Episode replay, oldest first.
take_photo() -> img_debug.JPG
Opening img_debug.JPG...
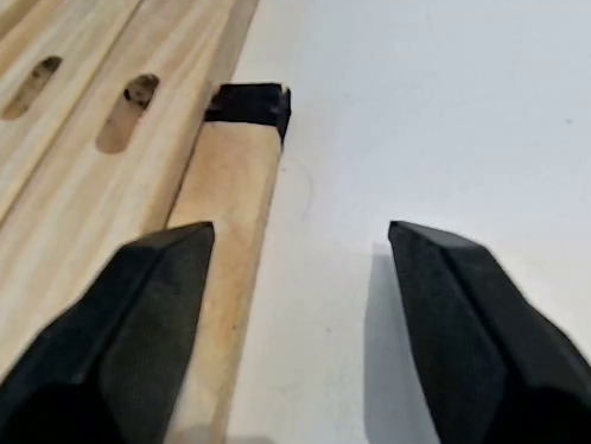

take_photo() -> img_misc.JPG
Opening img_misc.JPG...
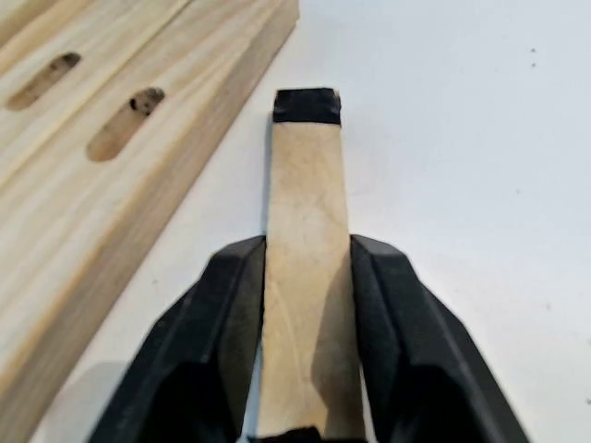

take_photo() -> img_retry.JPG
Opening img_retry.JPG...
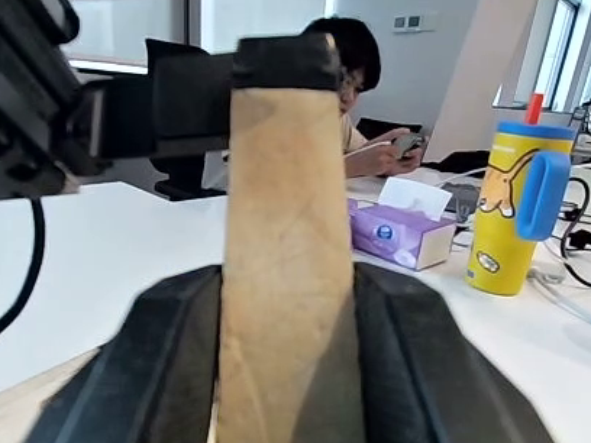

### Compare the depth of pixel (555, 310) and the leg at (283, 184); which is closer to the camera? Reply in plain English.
That would be the leg at (283, 184).

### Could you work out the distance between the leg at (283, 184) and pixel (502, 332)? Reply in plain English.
About 17.3 inches.

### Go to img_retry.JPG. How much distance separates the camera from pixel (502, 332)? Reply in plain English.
18.1 inches, roughly.

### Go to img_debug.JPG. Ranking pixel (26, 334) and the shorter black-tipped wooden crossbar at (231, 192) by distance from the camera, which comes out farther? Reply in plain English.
That's the shorter black-tipped wooden crossbar at (231, 192).

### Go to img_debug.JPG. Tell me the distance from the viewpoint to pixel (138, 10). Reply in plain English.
About 5.3 inches.

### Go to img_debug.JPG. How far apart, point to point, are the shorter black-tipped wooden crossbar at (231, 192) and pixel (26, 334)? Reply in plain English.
The distance is about 2.4 inches.

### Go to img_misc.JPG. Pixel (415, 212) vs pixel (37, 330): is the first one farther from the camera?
Yes

